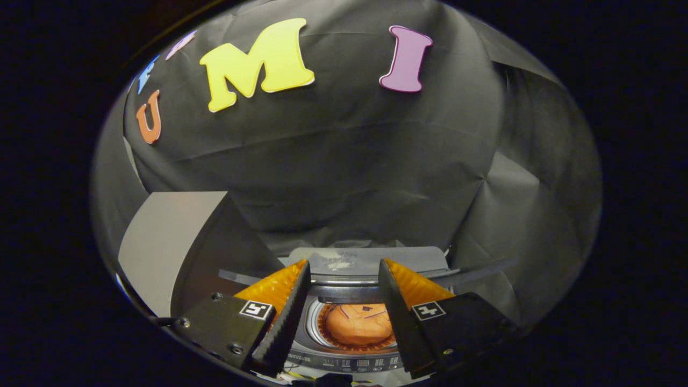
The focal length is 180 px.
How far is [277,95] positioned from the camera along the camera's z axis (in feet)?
1.215

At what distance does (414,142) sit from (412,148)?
1.16 inches

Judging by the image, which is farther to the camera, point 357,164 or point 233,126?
point 357,164

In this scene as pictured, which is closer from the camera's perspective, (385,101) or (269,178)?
(385,101)

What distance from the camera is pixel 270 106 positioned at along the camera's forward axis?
396mm

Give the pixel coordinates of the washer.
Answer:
(350,300)

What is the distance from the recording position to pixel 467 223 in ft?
2.018

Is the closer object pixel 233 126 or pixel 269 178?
pixel 233 126

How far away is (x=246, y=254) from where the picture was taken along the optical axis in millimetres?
260

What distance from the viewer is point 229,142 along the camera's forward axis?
1.531 ft

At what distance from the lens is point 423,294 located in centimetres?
8.7

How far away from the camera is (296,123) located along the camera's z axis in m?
0.463

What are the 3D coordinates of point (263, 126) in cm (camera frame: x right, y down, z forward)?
(-25.9, -26.0, 44.6)

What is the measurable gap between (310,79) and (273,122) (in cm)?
18.4

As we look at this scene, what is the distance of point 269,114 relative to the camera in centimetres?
41.7

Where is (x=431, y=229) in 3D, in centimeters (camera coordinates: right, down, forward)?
(40.6, 15.9, 77.9)

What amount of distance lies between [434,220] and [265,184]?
2.464 ft

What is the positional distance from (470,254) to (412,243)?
359 millimetres

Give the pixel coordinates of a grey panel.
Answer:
[161,242]
